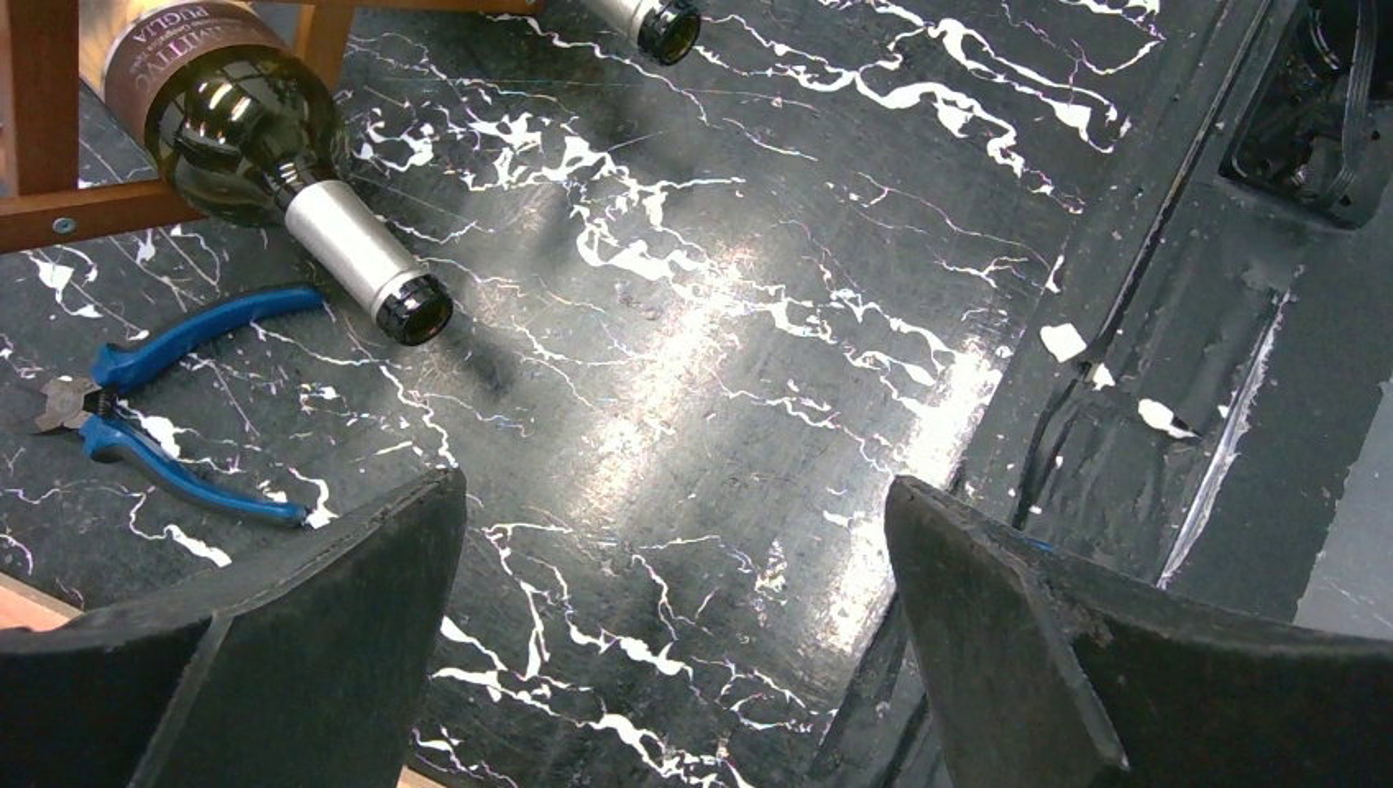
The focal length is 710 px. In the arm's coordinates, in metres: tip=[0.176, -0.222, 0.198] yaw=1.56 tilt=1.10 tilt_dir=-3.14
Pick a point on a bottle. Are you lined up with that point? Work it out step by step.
Bottle: at (219, 102)
Where the gripper would land, going straight down: (687, 528)
Offset right in the picture ≈ -0.176 m
Offset up in the picture ≈ 0.152 m
Picture right, in the arm's axes = (cos(yaw), sin(yaw)) = (cos(1.56), sin(1.56)) = (0.011, 1.000)
Picture up, in the arm's axes = (-sin(yaw), cos(yaw)) = (-1.000, 0.011)
Move = offset right × picture right + offset up × picture up = -0.176 × (0.011, 1.000) + 0.152 × (-1.000, 0.011) = (-0.154, -0.174) m
New position = tip + move = (0.176, -0.222) + (-0.154, -0.174) = (0.022, -0.396) m
Distance to move = √((-0.154)² + (-0.174)²) = 0.232 m
Lined up (within 0.02 m)? 0.232 ≥ 0.02, so no
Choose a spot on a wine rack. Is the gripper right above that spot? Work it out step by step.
Wine rack: at (55, 212)
Where the gripper would land, going straight down: (687, 528)
Offset right in the picture ≈ -0.247 m
Offset up in the picture ≈ 0.116 m
Picture right, in the arm's axes = (cos(yaw), sin(yaw)) = (cos(1.56), sin(1.56)) = (0.011, 1.000)
Picture up, in the arm's axes = (-sin(yaw), cos(yaw)) = (-1.000, 0.011)
Move = offset right × picture right + offset up × picture up = -0.247 × (0.011, 1.000) + 0.116 × (-1.000, 0.011) = (-0.119, -0.246) m
New position = tip + move = (0.176, -0.222) + (-0.119, -0.246) = (0.057, -0.468) m
Distance to move = √((-0.119)² + (-0.246)²) = 0.273 m
Lined up (within 0.02 m)? 0.273 ≥ 0.02, so no
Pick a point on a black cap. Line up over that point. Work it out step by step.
Black cap: at (413, 312)
Where the gripper would land, going straight down: (687, 528)
Offset right in the picture ≈ -0.101 m
Offset up in the picture ≈ 0.074 m
Picture right, in the arm's axes = (cos(yaw), sin(yaw)) = (cos(1.56), sin(1.56)) = (0.011, 1.000)
Picture up, in the arm's axes = (-sin(yaw), cos(yaw)) = (-1.000, 0.011)
Move = offset right × picture right + offset up × picture up = -0.101 × (0.011, 1.000) + 0.074 × (-1.000, 0.011) = (-0.075, -0.100) m
New position = tip + move = (0.176, -0.222) + (-0.075, -0.100) = (0.101, -0.322) m
Distance to move = √((-0.075)² + (-0.100)²) = 0.125 m
Lined up before moving (within 0.02 m)? 0.125 ≥ 0.02, so no
